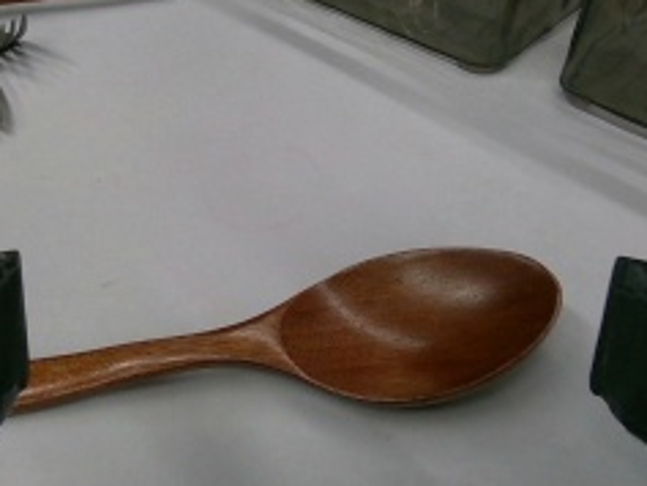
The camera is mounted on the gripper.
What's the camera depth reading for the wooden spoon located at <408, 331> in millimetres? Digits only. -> 146
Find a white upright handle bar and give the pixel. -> Can't see any white upright handle bar
